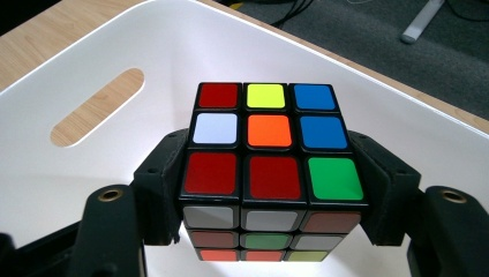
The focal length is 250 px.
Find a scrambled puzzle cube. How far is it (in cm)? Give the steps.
Location: (271, 167)
Opposite edges: (185, 171), (356, 171)
Size in the image = 356 - 185 = 171 px
True size ≈ 5.5 cm
Distance from the camera = focal length × true size / size in the image = 250 × 5.5 / 171 = 8.0 cm
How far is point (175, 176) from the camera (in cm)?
7.7
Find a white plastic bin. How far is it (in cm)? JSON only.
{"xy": [75, 191], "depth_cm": 20.6}
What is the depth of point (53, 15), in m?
0.423
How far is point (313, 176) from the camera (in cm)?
7.9
